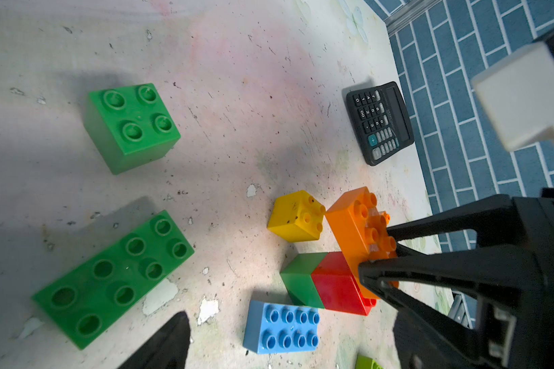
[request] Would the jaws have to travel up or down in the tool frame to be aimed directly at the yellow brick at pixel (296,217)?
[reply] Down.
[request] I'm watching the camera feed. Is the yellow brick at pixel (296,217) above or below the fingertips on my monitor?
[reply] Above.
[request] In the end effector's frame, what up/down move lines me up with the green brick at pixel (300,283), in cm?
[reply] Down by 7.1 centimeters.
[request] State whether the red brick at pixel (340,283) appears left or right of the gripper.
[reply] Right.
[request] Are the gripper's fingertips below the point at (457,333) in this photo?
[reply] No.
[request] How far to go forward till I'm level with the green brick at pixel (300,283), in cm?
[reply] 7.6 centimeters.
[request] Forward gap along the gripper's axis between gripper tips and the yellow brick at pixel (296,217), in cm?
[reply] 9.3 centimeters.
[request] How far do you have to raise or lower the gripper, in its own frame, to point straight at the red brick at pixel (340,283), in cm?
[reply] Down by 4.6 centimeters.
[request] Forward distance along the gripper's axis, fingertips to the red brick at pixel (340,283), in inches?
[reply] 2.2 inches.
